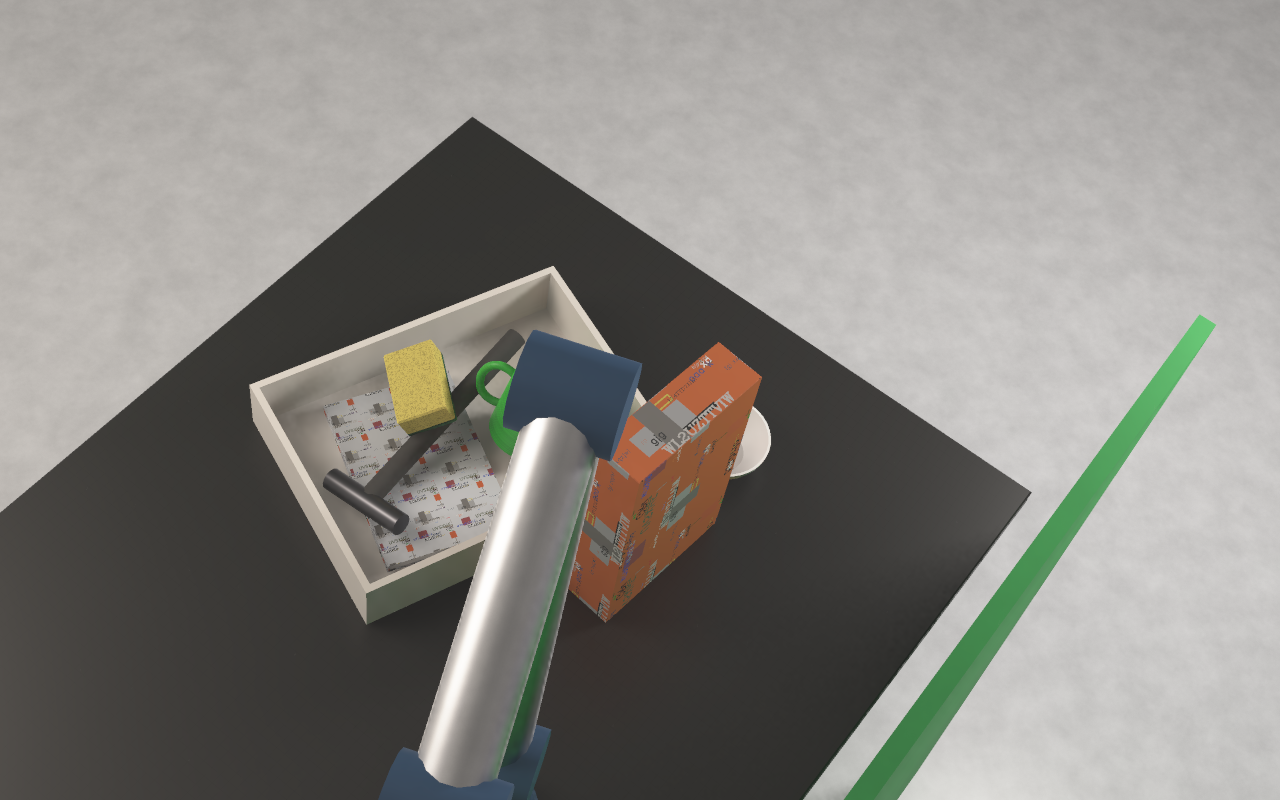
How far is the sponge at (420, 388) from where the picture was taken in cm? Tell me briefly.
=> 202 cm, roughly.
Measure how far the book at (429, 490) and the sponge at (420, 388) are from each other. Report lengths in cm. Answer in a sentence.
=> It comes to 12 cm.
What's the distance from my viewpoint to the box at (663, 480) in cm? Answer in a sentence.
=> It's about 180 cm away.
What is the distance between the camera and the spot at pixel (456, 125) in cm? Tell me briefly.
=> About 347 cm from the camera.
